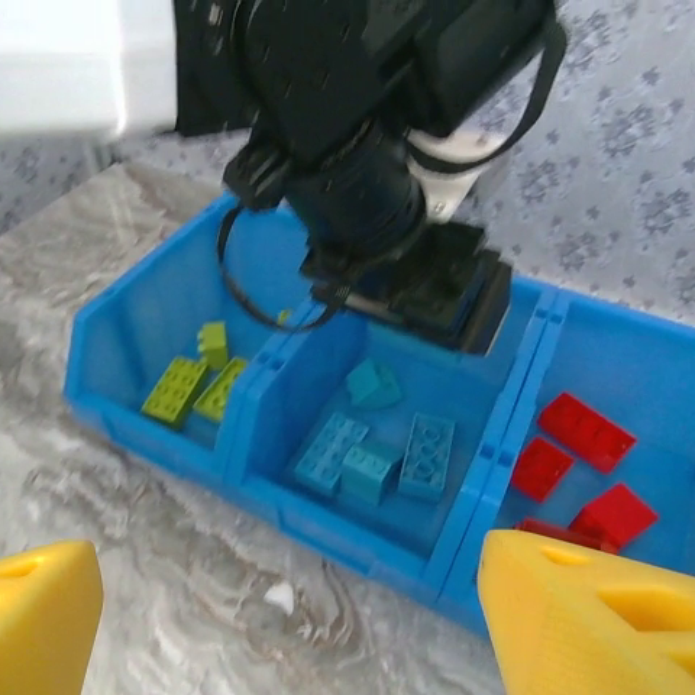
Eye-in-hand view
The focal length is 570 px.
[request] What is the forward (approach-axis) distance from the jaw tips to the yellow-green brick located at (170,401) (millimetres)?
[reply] 339 millimetres in the pointing direction.
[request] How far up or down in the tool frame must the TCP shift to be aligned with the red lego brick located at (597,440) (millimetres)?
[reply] The up/down move of the end effector in its own frame that lines it up with the red lego brick located at (597,440) is 177 millimetres down.
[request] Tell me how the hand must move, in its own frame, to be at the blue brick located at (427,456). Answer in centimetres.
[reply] In the tool frame, the offset from the fingertips to the blue brick located at (427,456) is 11.2 centimetres to the right, 19.0 centimetres down and 28.9 centimetres forward.
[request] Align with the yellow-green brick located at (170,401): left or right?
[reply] For the yellow-green brick located at (170,401), it's left.
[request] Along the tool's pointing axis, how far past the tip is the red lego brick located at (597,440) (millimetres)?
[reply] Roughly 290 millimetres.
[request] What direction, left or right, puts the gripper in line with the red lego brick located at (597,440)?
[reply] Easy: right.
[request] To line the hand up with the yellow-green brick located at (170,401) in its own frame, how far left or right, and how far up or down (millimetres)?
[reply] Shift 94 millimetres to the left and 170 millimetres down.
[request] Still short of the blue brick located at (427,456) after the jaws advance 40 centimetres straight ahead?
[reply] no
